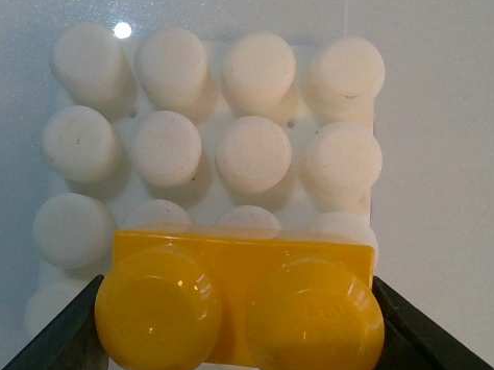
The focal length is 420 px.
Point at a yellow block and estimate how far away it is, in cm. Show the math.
Position in the image: (275, 301)
Edges: (99, 291), (383, 322)
Size in pixels = √((383 - 99)² + (322 - 291)²) = 286 px
Physical size ≈ 5.6 cm
Distance = focal length × physical size / size in pixels = 420 × 5.6 / 286 = 8.2 cm
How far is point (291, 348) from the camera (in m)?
0.079
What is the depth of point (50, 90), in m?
0.179
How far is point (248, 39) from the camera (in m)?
0.148
